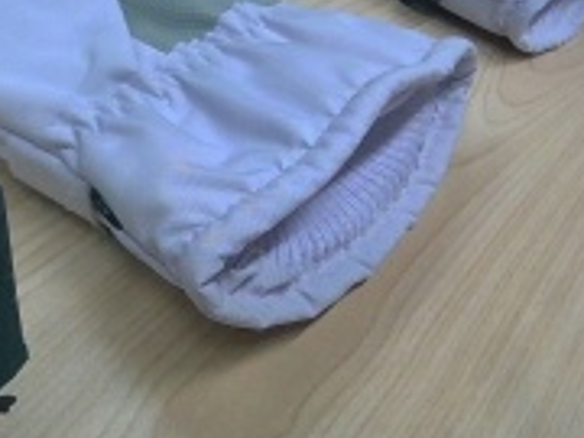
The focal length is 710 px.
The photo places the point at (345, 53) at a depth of 164 millimeters.
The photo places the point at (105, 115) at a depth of 156 millimeters.
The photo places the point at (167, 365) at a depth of 146 millimeters.
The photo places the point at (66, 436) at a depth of 132 millimeters.
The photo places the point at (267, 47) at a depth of 166 millimeters.
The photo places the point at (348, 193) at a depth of 155 millimeters.
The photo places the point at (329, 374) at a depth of 150 millimeters.
